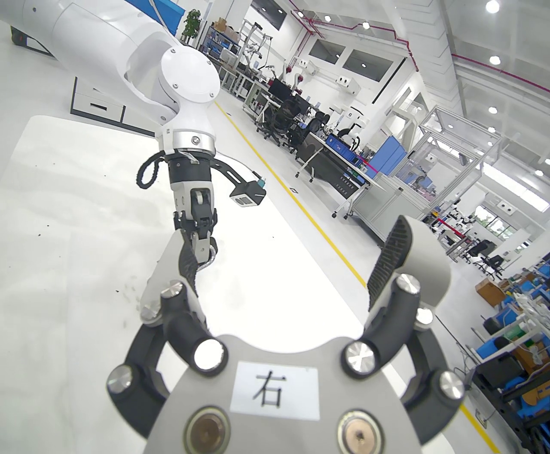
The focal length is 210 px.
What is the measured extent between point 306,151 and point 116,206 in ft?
13.79

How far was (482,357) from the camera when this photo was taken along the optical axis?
2.06 m

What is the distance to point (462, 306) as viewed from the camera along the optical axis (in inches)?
118.84

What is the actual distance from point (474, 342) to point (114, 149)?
148.51 inches

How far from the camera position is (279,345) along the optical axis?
33.2 centimetres

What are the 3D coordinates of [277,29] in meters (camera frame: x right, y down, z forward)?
(-0.017, -5.544, 5.689)

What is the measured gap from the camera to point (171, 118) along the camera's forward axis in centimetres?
26.0

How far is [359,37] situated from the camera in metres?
5.50

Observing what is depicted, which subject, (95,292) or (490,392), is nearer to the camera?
(95,292)

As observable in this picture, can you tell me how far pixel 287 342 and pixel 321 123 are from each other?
5.00 metres

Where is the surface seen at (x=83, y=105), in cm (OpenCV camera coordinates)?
(-183.8, -107.8, 176.5)

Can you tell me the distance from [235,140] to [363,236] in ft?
8.80

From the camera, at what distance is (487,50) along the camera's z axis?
3.22 meters

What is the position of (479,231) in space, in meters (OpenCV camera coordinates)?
(5.022, 0.297, 4.907)

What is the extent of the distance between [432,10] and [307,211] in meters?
3.77

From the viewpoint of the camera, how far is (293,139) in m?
4.89

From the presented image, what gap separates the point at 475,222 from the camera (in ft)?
16.18

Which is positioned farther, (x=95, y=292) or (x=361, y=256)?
(x=361, y=256)

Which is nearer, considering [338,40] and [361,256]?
[361,256]

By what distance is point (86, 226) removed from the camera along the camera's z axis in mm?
316

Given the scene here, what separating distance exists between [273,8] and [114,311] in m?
7.92

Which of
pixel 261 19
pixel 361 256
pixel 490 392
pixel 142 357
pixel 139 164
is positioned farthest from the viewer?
pixel 261 19

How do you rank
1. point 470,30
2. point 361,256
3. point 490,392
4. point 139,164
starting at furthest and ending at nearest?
point 470,30 → point 361,256 → point 490,392 → point 139,164
